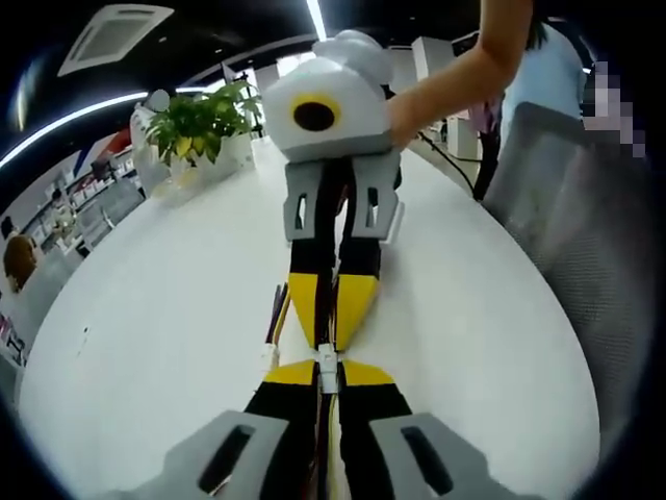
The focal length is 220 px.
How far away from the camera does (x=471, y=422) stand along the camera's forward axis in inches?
3.02

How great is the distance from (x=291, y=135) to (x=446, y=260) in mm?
161

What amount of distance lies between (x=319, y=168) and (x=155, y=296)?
24.1 cm

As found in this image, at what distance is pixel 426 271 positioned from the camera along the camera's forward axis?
174 mm

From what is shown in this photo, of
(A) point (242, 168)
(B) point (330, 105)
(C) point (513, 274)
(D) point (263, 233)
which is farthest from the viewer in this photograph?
(A) point (242, 168)

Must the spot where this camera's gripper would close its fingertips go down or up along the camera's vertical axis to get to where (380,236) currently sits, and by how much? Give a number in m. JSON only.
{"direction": "up", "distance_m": 0.063}

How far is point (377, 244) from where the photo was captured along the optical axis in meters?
0.12

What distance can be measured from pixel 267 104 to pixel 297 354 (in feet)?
0.51

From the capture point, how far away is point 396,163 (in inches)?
5.21

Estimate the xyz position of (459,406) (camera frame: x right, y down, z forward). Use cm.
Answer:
(7.3, 8.3, 8.7)

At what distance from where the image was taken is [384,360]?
12.2cm

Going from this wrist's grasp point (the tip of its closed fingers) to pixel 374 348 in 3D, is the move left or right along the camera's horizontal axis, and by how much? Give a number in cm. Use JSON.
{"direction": "right", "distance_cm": 3.1}

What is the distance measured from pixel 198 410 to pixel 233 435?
0.10m

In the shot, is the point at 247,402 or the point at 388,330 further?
the point at 388,330

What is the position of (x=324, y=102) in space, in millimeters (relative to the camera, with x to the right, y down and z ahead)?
(-3, -82, 94)

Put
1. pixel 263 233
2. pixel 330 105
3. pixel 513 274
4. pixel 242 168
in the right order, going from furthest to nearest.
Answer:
pixel 242 168
pixel 263 233
pixel 513 274
pixel 330 105

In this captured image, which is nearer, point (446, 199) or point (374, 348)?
point (374, 348)

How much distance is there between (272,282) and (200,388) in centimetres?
11.2

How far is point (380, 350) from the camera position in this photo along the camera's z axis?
0.421ft

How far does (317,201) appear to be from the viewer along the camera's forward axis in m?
0.14

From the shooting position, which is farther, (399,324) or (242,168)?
(242,168)

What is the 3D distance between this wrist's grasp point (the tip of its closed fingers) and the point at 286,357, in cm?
3.1

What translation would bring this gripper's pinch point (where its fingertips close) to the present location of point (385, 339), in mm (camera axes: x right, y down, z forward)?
(39, 2, 10)

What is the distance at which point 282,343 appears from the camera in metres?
0.14

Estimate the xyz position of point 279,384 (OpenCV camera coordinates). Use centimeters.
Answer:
(-2.0, 5.1, 7.7)

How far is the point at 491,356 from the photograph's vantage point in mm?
103

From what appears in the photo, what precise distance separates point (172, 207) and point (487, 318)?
27.54 inches
